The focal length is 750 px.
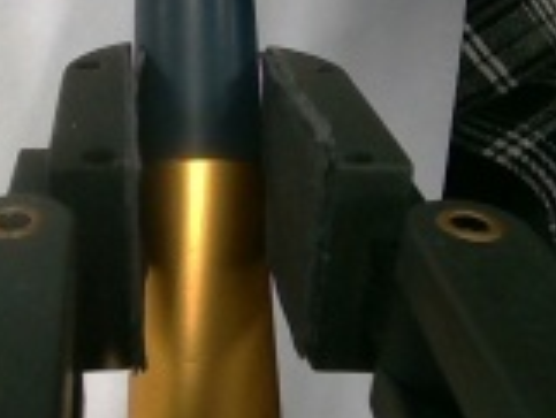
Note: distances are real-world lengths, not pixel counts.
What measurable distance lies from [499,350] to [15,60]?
0.463 feet

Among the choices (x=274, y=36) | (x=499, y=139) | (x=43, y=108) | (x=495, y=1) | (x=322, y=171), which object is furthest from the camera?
(x=495, y=1)

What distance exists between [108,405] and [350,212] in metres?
0.098

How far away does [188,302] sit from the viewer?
0.286 ft

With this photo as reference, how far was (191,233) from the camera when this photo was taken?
8.7 centimetres

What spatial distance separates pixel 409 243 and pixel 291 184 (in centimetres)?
1.6

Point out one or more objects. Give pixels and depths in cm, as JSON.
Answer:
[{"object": "gold ferrule", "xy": [208, 340], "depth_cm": 8.7}]

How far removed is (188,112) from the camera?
8.8 cm

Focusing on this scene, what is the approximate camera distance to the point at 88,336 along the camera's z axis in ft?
0.255

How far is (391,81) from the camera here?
0.197 m

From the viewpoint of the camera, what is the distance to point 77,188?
7.3 centimetres

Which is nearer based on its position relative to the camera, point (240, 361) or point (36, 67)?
point (240, 361)

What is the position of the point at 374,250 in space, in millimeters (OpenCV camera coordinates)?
(9, 4, 78)

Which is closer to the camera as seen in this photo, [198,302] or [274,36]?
[198,302]

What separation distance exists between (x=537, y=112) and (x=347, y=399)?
0.117 metres

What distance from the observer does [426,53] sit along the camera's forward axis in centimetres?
20.3

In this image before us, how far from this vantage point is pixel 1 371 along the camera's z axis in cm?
5.2

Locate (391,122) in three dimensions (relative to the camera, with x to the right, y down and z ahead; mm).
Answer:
(27, -22, 193)
